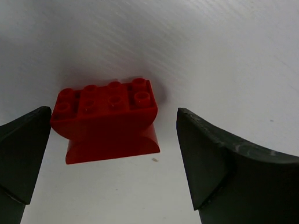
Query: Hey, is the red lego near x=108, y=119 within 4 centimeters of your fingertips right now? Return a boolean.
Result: true
